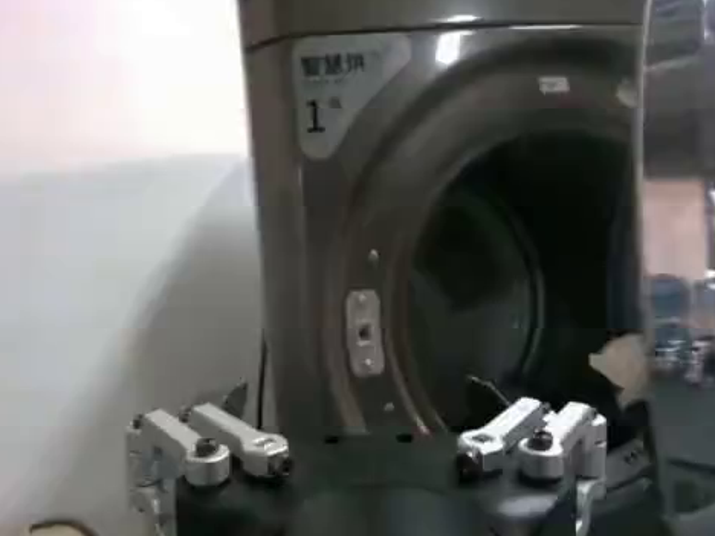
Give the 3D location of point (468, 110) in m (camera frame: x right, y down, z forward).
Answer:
(0.114, -0.163, 0.529)

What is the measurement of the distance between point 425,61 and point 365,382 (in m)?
0.332

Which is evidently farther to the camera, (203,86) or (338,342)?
(203,86)

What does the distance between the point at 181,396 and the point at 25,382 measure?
323 millimetres

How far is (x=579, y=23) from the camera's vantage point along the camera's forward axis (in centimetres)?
51.3

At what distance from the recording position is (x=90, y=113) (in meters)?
1.105

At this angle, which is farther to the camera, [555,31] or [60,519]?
[60,519]

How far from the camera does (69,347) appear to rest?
3.491 ft

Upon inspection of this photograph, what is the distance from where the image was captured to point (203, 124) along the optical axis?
1184 mm

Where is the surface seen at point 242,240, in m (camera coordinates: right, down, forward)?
(-0.273, -0.065, 1.181)

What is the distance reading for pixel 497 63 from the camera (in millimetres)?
520

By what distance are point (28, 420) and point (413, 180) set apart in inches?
39.40

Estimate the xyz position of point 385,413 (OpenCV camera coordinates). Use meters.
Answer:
(0.029, 0.152, 0.529)

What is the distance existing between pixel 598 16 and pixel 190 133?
35.93 inches

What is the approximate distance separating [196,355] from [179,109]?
57.2 cm

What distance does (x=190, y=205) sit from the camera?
3.786 ft

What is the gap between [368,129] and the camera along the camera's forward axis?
0.523 metres

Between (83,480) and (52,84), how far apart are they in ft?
2.843

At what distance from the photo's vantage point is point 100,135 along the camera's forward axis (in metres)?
1.109

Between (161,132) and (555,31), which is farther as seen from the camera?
(161,132)

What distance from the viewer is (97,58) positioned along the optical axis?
3.656 feet
